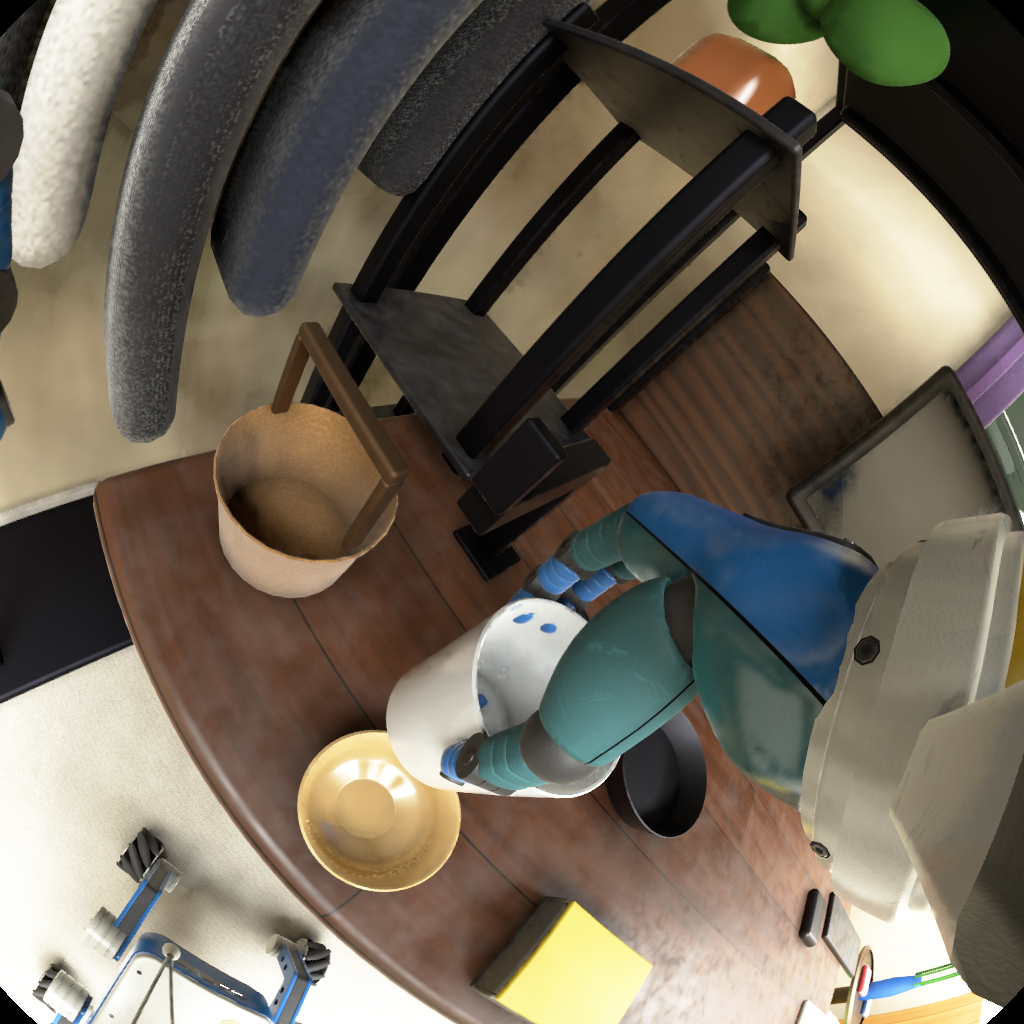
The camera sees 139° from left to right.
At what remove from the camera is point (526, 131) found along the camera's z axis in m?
0.483

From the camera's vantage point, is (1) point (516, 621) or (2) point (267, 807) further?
(2) point (267, 807)

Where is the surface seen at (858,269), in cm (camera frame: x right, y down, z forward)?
(146.2, -102.3, 113.4)

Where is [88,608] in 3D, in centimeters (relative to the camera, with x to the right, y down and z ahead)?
(-98.9, 22.5, 60.7)

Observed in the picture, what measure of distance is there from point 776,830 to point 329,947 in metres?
0.997

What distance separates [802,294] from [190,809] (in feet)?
8.550

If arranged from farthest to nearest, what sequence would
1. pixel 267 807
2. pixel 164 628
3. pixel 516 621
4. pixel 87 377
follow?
pixel 87 377 → pixel 164 628 → pixel 267 807 → pixel 516 621

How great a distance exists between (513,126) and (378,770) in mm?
830

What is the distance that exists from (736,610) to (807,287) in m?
1.994

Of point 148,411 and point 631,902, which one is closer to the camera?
point 631,902

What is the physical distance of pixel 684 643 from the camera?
0.247ft

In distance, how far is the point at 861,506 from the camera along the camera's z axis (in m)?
0.631

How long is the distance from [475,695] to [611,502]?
66.2 centimetres

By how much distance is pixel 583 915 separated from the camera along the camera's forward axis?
9.67 inches

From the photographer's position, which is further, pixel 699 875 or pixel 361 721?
pixel 699 875

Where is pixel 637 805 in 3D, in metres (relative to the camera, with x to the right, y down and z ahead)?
(0.148, 0.347, 0.398)

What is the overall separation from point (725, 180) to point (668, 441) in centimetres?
78.5

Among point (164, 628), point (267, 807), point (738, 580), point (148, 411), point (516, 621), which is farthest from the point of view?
point (148, 411)

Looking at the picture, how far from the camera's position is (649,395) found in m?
1.004

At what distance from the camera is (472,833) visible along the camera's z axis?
28.9 centimetres

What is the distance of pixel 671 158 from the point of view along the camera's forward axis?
502 mm

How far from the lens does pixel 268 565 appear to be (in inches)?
10.45

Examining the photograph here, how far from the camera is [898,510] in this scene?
0.583m
